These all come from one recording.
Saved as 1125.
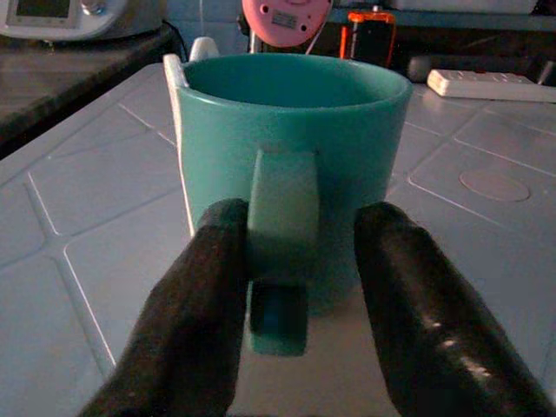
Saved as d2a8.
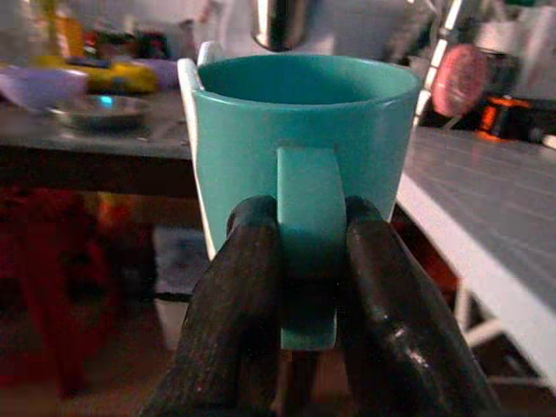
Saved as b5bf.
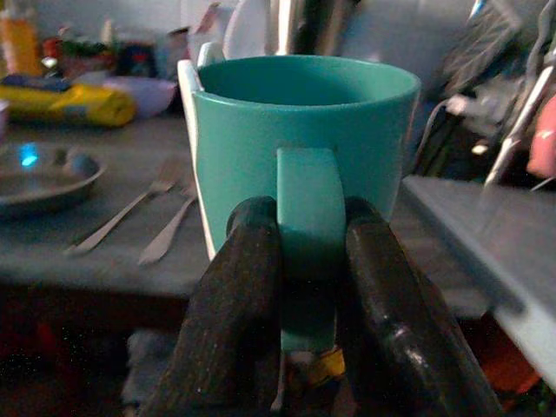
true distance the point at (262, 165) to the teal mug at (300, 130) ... 1.5 cm.
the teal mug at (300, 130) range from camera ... 8.9 cm.
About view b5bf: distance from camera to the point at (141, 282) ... 27.2 cm.
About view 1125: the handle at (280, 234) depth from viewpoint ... 7.7 cm.
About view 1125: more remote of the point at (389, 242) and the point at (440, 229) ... The point at (440, 229).
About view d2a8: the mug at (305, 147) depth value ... 8.9 cm.
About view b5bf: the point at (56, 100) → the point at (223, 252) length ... 61.6 cm.
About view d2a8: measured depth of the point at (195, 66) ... 12.3 cm.
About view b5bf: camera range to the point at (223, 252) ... 6.9 cm.
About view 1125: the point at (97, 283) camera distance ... 16.1 cm.
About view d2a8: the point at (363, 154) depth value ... 9.7 cm.
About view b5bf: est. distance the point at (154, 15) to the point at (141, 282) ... 76.0 cm.
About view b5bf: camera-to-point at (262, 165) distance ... 9.7 cm.
